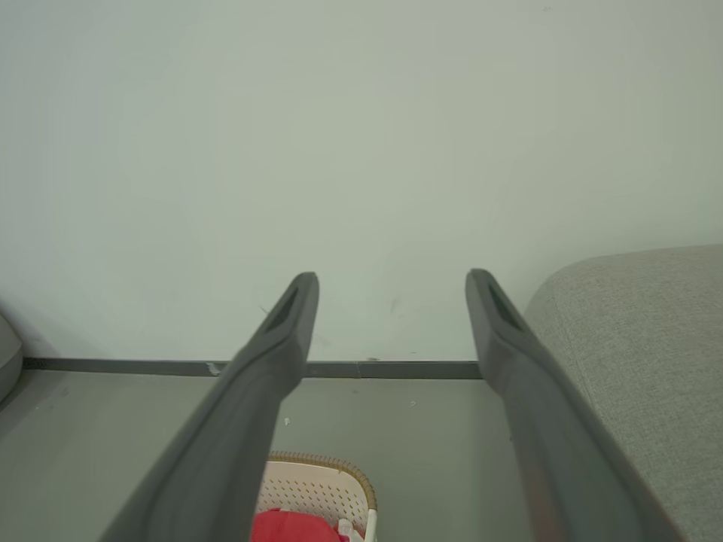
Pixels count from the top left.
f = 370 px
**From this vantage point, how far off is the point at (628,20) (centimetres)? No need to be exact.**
36 centimeters

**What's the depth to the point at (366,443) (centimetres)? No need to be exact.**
66 centimeters

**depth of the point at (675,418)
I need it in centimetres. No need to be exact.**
23 centimeters

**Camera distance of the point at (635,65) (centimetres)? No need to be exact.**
38 centimeters

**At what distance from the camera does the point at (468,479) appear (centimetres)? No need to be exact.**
56 centimeters

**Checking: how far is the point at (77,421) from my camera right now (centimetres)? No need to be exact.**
84 centimeters

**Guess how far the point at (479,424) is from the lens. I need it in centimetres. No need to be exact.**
64 centimeters

